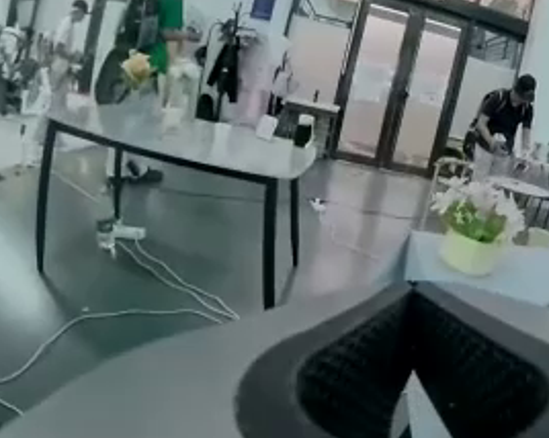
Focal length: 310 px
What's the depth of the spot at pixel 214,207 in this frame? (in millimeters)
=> Estimated at 2546mm.
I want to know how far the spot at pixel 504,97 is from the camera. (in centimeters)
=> The spot at pixel 504,97 sits about 195.0cm away.
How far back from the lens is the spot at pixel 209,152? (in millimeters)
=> Looks like 1261mm.
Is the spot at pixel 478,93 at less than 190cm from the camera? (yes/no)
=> no
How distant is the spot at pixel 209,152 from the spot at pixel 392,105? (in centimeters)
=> 341.3cm or so.
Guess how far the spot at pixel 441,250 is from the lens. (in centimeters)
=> Roughly 66.5cm from the viewpoint.
